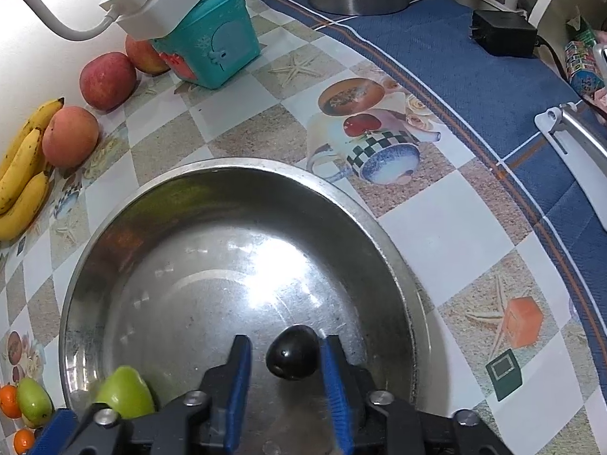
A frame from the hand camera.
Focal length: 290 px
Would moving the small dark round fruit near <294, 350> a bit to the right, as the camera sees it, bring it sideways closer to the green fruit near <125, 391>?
no
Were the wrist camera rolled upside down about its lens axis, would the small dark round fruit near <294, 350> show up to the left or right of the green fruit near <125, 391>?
left
